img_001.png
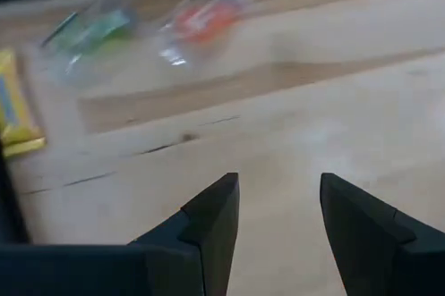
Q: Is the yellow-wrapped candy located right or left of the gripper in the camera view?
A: left
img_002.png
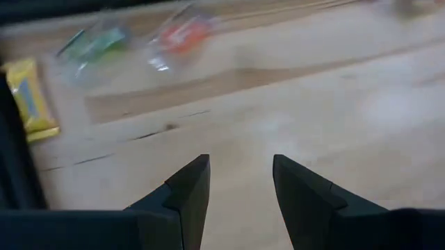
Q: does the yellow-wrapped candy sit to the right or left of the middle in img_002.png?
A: left
